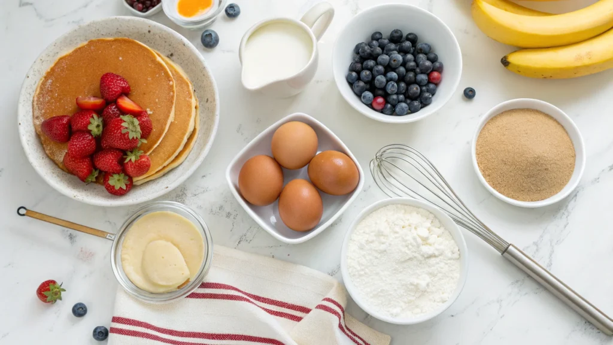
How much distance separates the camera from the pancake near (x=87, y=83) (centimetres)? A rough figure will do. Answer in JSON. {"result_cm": 71}
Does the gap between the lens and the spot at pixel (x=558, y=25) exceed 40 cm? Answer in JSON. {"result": true}
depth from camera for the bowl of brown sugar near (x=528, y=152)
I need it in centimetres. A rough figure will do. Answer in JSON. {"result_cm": 72}
